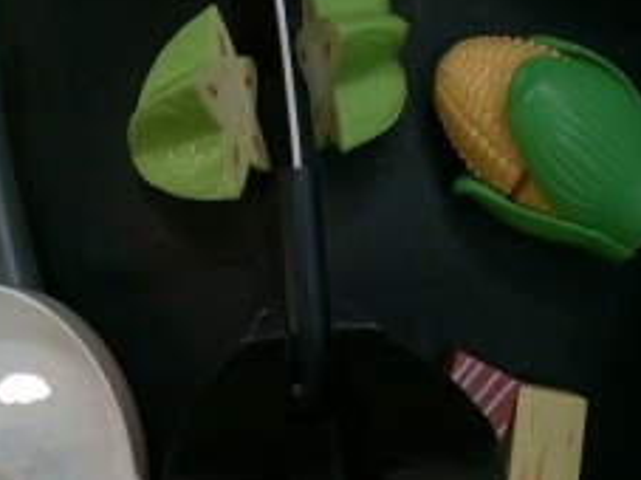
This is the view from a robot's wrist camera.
Query: Is the halved green vegetable at pixel <193, 131>'s width under 3.1 cm?
Result: no
Query: How far back from the lens is the white pan? Give it in centimetres. Just the number.
Result: 17.0
Query: How far are the white pan at pixel <29, 419> and the halved green vegetable at pixel <193, 131> from each other? Give it in centimetres. Just the number.
Result: 10.6
